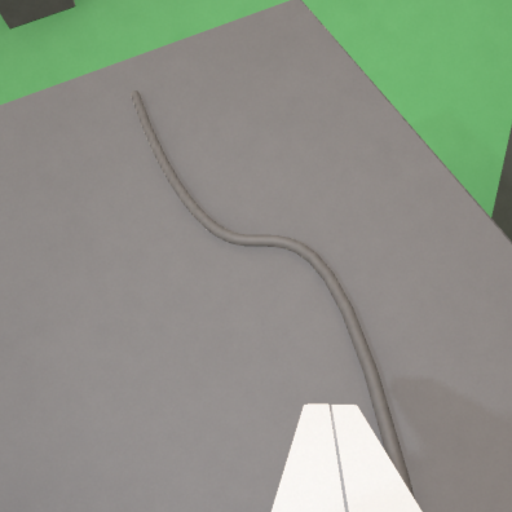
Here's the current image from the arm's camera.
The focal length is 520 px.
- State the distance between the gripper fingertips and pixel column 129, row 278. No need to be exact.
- It measures 14 cm.
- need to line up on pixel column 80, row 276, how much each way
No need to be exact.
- Just 12 cm to the left and 0 cm up.
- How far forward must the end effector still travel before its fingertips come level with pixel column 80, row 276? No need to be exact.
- 12 cm or so.
